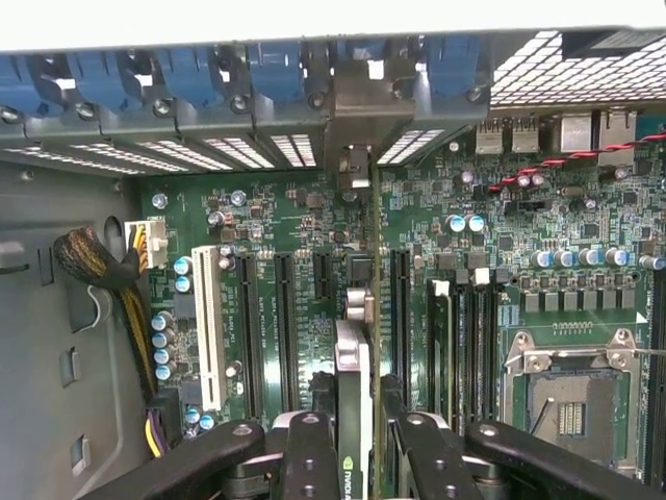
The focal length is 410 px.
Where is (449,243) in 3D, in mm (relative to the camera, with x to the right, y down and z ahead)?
(63, -6, 220)

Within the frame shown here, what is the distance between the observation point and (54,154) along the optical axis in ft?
0.42

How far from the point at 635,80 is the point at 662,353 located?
14.0 centimetres

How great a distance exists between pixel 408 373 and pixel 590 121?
15.2 cm

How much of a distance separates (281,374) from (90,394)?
0.09 m

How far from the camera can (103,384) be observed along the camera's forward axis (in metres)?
0.19

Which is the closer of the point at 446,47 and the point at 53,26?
the point at 53,26

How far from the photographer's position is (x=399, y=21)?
0.07 meters

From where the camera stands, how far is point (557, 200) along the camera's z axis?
0.22 meters

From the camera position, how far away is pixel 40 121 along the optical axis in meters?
0.11

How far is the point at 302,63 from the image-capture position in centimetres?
10.2

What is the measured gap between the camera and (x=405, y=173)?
0.22 meters

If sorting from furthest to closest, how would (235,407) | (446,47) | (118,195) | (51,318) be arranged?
(235,407), (118,195), (51,318), (446,47)

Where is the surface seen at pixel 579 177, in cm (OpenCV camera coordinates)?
(13.2, -4.1, 21.7)

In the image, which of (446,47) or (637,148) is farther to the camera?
(637,148)

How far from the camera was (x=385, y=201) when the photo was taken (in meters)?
0.22

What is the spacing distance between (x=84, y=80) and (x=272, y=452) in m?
0.10

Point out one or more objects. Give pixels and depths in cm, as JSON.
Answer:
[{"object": "edge-on gpu", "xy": [352, 375], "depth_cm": 13.7}]
